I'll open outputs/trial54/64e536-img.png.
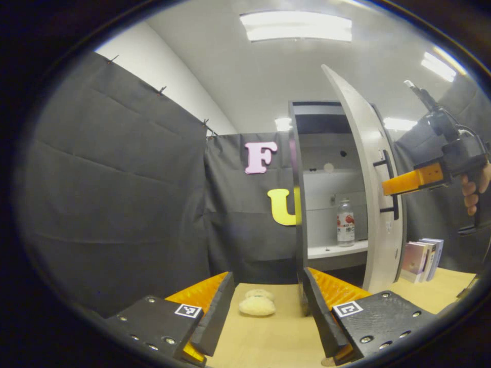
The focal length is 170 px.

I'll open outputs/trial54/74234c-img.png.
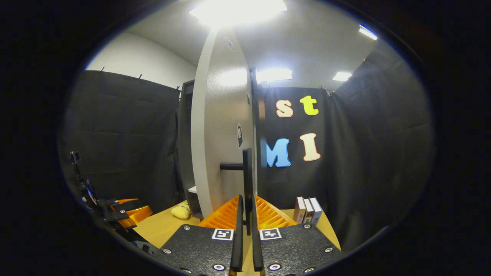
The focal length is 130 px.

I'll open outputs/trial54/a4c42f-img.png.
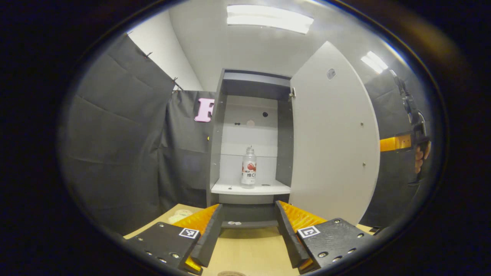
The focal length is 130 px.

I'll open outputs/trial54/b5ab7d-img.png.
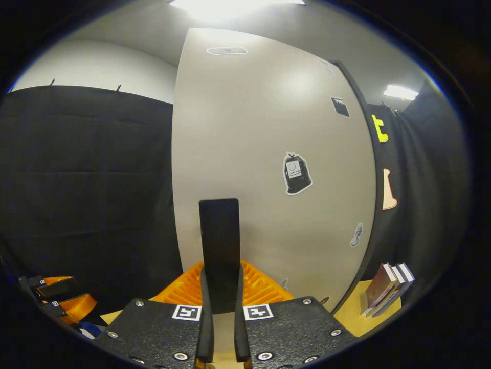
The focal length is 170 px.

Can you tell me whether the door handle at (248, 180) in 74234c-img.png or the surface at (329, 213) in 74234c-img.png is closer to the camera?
The door handle at (248, 180) in 74234c-img.png is in front.
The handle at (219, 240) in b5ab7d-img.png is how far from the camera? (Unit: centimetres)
12 centimeters from the camera.
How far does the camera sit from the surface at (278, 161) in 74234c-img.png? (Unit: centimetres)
Estimated at 103 centimeters.
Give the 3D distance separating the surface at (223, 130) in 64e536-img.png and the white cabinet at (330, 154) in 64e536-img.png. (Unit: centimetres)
Best guess: 227 centimeters.
